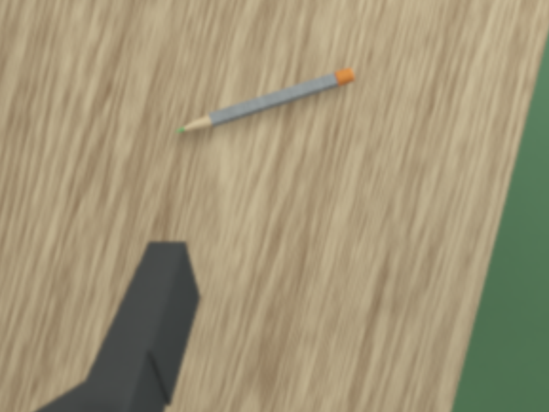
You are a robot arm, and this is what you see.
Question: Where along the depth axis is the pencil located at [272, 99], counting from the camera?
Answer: I'd estimate 42.7 cm.

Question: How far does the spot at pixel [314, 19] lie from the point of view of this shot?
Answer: That's 43.1 cm.

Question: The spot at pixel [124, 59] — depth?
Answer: It's 43.2 cm away.

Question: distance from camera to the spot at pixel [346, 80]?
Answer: 42.7 cm from the camera.

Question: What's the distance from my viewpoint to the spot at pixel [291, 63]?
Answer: I'd estimate 43.3 cm.

